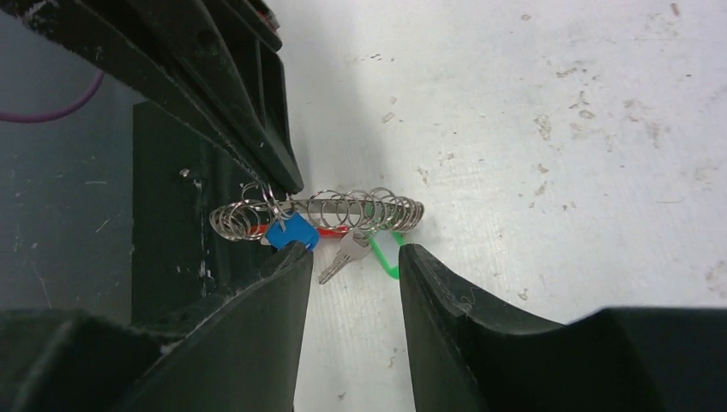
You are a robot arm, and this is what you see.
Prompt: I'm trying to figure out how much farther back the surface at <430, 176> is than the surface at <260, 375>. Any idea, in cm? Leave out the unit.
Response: 21.5

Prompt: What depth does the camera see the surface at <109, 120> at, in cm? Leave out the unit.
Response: 37.4

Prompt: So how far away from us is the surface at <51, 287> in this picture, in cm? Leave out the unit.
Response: 33.9

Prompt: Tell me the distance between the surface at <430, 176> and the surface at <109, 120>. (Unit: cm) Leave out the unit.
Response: 32.6

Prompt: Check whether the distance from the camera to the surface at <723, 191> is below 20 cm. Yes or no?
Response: No

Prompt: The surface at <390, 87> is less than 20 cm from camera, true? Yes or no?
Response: No

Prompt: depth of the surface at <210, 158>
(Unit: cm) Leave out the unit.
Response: 33.7

